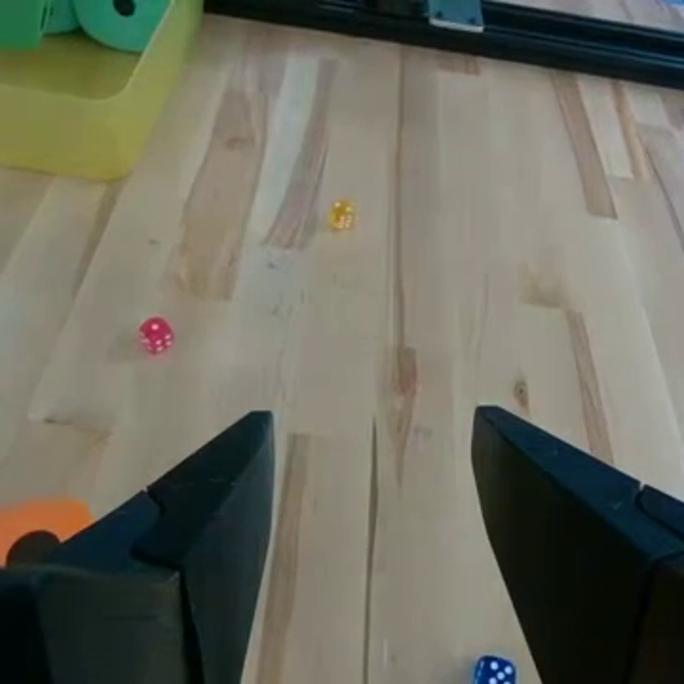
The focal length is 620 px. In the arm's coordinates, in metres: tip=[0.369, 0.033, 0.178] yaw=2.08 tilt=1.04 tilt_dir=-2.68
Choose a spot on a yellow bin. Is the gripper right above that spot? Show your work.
Yellow bin: pixel (50, 107)
Where the gripper would land: (318, 667)
Gap right in the image ≈ -0.164 m
Gap up in the image ≈ 0.277 m
Image right, in the arm's axes = (cos(yaw), sin(yaw)) = (cos(2.08), sin(2.08)) = (-0.487, 0.873)
Image up, in the arm's axes = (-sin(yaw), cos(yaw)) = (-0.873, -0.487)
Move = gap right × image right + gap up × image up = -0.164 × (-0.487, 0.873) + 0.277 × (-0.873, -0.487) = (-0.162, -0.278) m
New position = tip + move = (0.369, 0.033) + (-0.162, -0.278) = (0.207, -0.245) m
Length of the move = √((-0.162)² + (-0.278)²) = 0.322 m
Lined up (within 0.02 m)? 0.322 ≥ 0.02, so no
